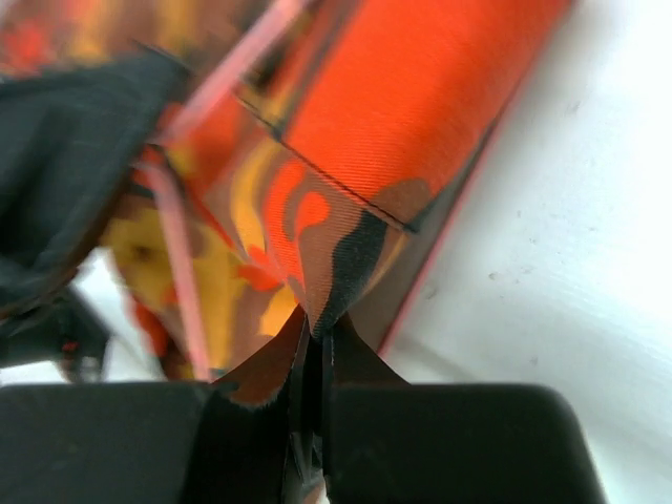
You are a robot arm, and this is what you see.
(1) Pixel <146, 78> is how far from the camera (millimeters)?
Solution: 136
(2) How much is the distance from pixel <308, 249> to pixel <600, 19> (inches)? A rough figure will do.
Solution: 5
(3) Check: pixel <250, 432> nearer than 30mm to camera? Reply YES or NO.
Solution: NO.
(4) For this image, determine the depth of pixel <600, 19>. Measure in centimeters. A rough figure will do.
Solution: 14
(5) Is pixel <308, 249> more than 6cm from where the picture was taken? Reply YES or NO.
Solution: YES.
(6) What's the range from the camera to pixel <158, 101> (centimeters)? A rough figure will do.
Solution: 14
